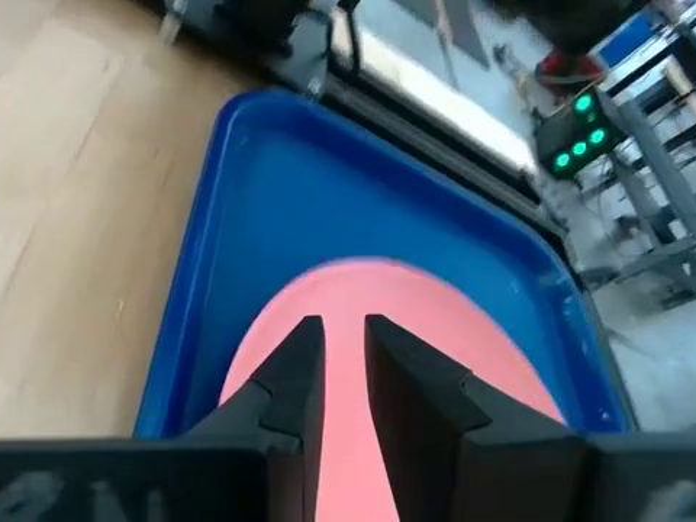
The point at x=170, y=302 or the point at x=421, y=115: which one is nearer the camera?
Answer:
point at x=170, y=302
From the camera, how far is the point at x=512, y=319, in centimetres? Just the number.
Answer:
39.1
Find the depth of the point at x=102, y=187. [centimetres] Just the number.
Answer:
22.1
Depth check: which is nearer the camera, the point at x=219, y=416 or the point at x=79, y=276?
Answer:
point at x=219, y=416
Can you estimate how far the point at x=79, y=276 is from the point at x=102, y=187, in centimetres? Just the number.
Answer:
5.2
